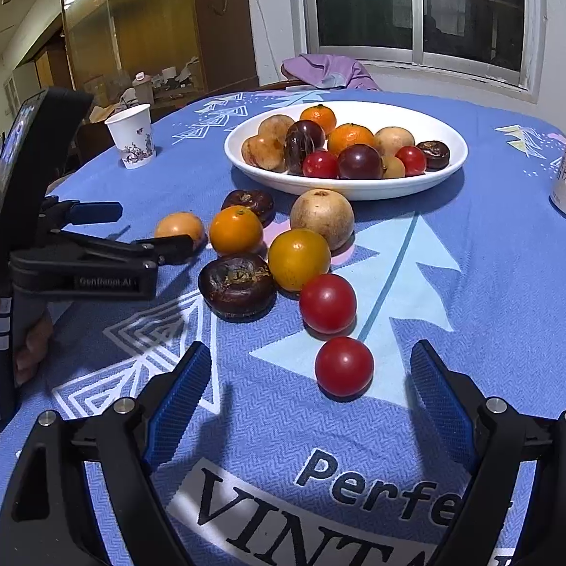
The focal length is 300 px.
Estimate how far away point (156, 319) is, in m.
0.18
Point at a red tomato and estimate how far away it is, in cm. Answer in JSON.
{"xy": [328, 298], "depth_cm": 15.0}
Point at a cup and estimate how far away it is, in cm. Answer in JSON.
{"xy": [130, 127], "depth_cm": 32.8}
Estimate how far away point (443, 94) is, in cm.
111.4
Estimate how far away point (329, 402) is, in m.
0.13
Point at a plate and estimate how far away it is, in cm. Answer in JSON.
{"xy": [373, 116], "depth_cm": 36.9}
